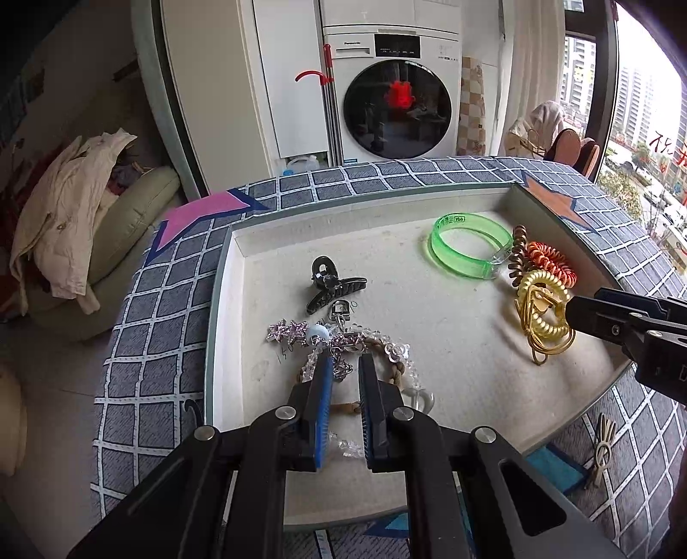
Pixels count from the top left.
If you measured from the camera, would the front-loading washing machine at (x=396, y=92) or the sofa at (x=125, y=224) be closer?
sofa
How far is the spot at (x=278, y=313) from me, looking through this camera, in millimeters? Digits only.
183
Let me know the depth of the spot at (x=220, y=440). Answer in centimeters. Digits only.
6.3
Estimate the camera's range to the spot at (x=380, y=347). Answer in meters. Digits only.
0.150
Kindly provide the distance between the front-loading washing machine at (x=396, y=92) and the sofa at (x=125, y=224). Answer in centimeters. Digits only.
113.1
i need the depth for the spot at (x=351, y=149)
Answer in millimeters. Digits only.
1084
